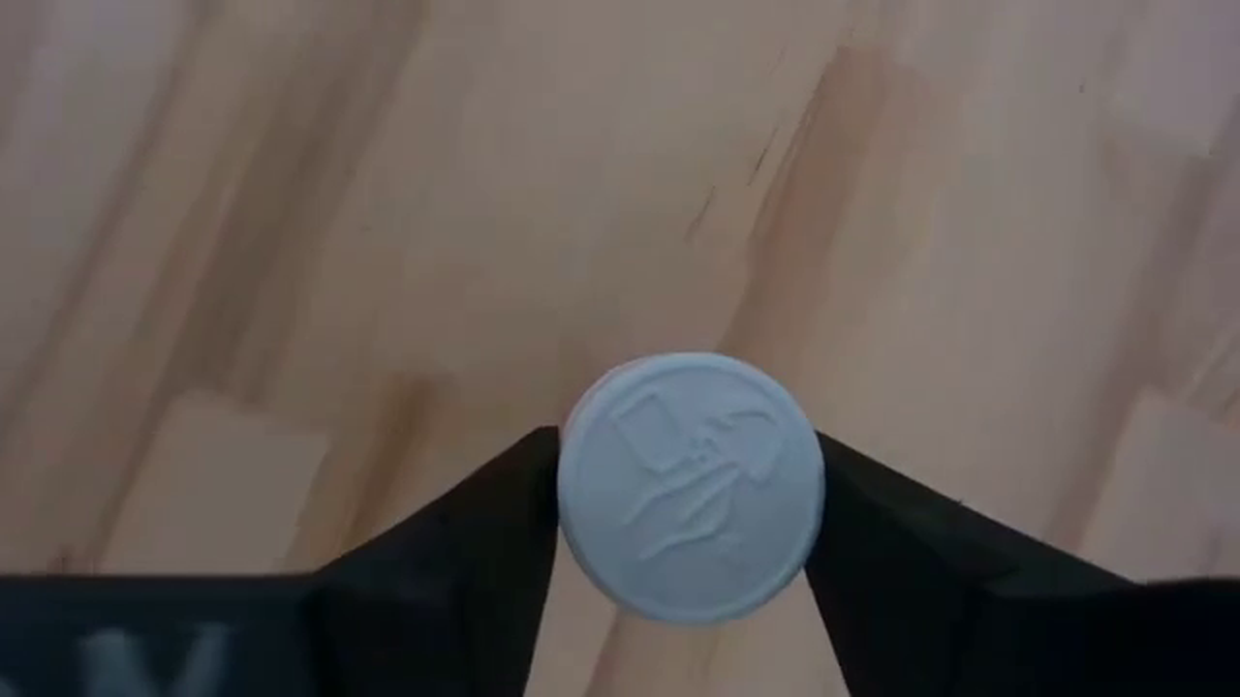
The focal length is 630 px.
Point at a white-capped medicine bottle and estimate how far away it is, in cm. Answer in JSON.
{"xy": [688, 490], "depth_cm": 8.4}
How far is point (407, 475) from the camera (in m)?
0.176
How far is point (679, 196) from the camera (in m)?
0.185
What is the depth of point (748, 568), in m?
0.084
